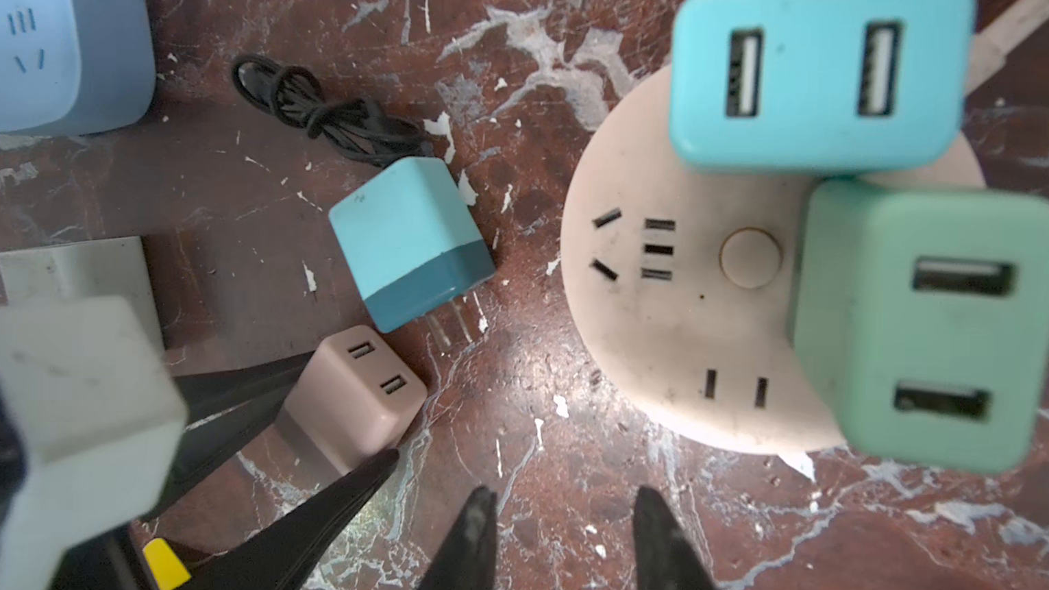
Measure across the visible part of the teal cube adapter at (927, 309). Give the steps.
Physical size ≈ 4.0 cm
Endpoints: (905, 460), (945, 189)
Size in the image = sqrt((945 - 905)^2 + (460 - 189)^2) = 274 px
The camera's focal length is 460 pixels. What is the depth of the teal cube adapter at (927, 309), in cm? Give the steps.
Distance = focal length * physical size / size in the image = 460 * 4.0 / 274 = 6.7 cm
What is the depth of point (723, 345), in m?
0.123
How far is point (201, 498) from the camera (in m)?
0.243
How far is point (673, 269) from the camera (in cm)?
12.4
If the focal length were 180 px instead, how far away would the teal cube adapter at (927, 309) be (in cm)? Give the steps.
Distance = focal length * physical size / size in the image = 180 * 4.0 / 274 = 2.6 cm
